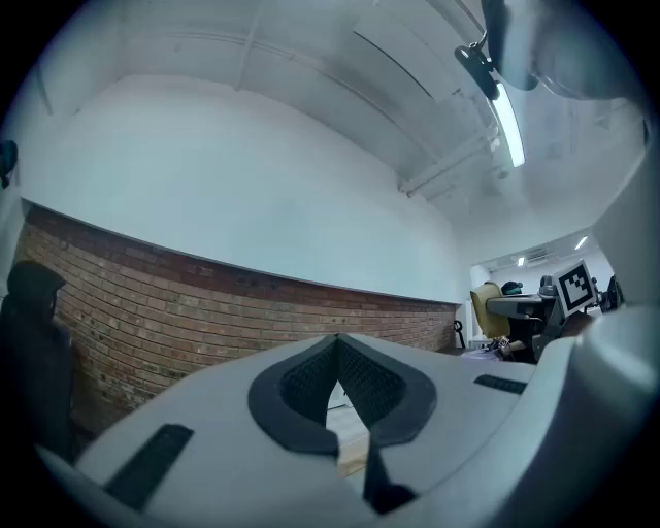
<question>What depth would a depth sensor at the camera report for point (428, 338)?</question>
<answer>1.7 m.</answer>
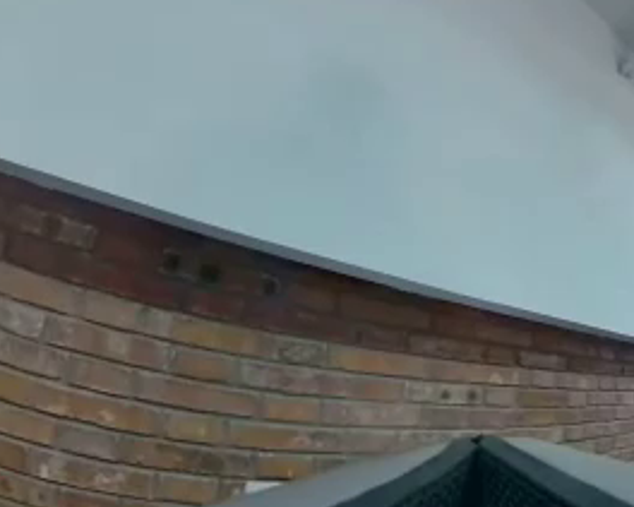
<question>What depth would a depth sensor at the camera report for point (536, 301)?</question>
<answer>0.8 m.</answer>
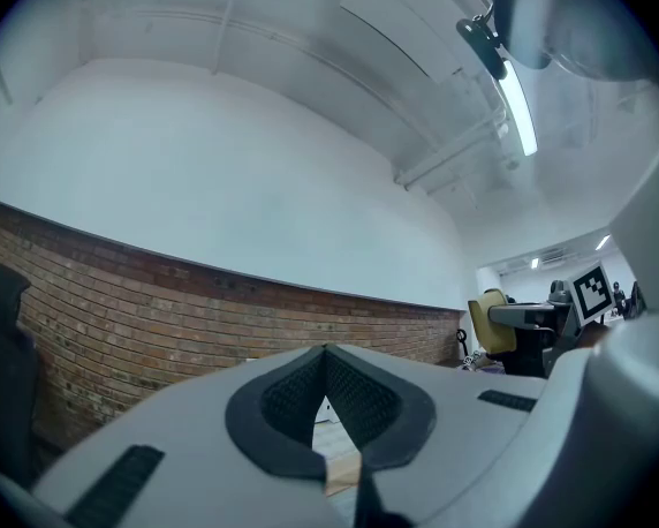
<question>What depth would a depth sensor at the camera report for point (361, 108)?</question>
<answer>1.5 m.</answer>
